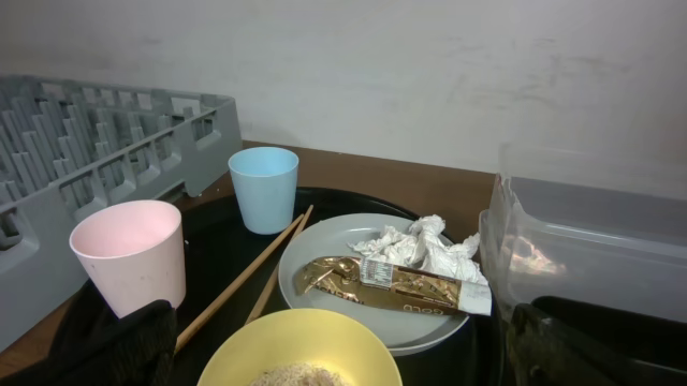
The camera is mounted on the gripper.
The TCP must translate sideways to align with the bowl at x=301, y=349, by 1.1 inches left.
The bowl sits 9.7 inches from the camera.
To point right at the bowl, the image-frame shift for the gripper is down.
